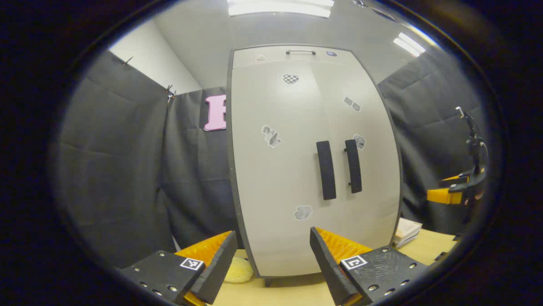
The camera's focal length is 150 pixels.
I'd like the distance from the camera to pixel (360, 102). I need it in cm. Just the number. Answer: 40.1
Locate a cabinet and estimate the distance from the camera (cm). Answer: (296, 174), 35.8 cm
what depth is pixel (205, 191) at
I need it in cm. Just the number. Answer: 85.5
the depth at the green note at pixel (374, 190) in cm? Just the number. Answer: Green note not found
